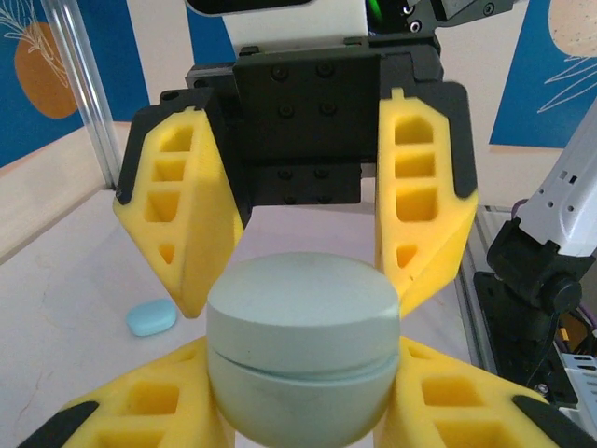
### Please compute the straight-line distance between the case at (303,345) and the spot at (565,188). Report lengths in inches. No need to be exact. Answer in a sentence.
The vector from the case at (303,345) to the spot at (565,188) has a length of 15 inches.

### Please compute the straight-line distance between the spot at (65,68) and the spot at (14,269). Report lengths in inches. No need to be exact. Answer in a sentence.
The vector from the spot at (65,68) to the spot at (14,269) has a length of 15 inches.

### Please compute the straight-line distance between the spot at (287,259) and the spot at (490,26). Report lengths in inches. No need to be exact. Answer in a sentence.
The vector from the spot at (287,259) to the spot at (490,26) has a length of 25 inches.

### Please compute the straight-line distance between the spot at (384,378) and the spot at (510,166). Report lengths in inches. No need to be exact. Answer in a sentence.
The vector from the spot at (384,378) to the spot at (510,166) has a length of 28 inches.

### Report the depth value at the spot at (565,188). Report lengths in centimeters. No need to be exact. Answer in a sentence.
Along the camera's viewing axis, the spot at (565,188) is 34 centimeters out.

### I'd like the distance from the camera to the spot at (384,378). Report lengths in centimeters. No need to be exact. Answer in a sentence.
Measured from the camera, the spot at (384,378) is 6 centimeters away.

